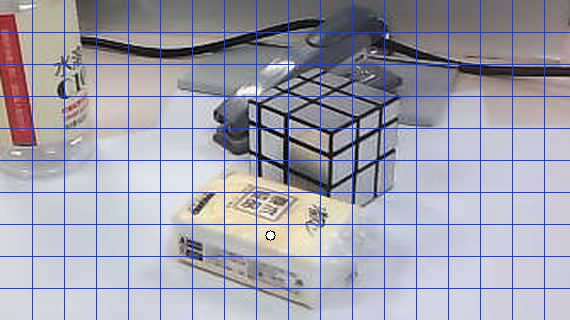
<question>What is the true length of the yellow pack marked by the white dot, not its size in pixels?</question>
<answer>3.4 in</answer>
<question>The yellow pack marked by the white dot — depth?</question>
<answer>14.1 in</answer>
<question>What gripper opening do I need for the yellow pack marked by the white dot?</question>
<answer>2.2 in</answer>
